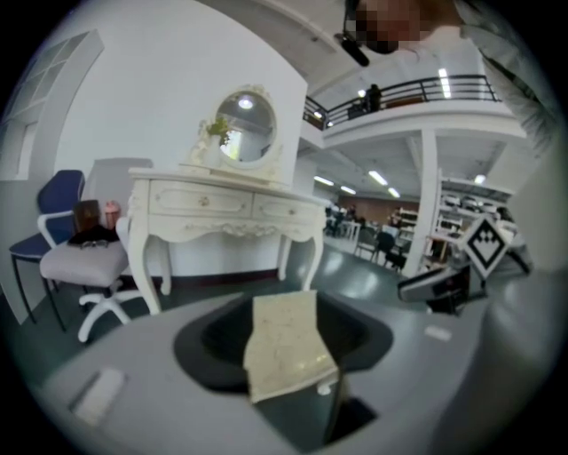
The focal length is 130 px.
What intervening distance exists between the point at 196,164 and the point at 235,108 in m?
0.525

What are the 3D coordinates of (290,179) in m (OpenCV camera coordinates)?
(0.056, -0.417, 1.083)

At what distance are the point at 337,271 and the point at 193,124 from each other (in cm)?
196.9

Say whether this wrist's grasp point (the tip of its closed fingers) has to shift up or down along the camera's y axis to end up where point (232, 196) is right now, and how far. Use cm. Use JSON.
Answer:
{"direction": "up", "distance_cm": 17.9}

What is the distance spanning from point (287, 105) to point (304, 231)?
1.081 m

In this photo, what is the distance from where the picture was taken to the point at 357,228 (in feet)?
18.043

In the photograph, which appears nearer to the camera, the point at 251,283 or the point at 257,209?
the point at 257,209

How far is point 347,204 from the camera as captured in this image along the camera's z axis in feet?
22.012

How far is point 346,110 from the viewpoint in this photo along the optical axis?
256.2 centimetres

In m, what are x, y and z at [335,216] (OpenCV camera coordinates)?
(2.371, -0.564, 5.879)

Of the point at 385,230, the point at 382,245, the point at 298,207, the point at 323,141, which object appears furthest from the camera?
the point at 385,230

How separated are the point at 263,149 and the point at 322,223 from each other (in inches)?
26.94

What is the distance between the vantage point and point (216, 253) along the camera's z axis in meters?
0.913

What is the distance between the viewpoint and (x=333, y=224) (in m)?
5.729

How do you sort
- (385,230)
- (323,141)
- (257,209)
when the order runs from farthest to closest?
(385,230), (323,141), (257,209)

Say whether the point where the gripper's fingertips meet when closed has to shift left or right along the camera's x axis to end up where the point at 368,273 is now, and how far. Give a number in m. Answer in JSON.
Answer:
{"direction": "right", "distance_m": 1.161}

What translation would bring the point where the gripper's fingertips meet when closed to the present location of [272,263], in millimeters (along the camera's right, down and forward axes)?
(-109, 264, 1086)

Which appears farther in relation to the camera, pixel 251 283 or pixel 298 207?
pixel 251 283

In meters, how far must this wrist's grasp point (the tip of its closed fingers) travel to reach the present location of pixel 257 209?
0.501

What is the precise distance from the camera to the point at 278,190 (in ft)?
1.915

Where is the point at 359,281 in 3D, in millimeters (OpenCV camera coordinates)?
(876, 608, 1372)

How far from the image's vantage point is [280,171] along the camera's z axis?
0.989 metres

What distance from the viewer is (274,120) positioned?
86.4cm

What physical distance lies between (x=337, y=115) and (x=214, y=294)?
178.33 inches

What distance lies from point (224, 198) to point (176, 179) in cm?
18.3

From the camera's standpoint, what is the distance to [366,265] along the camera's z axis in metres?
1.933

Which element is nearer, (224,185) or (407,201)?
(224,185)
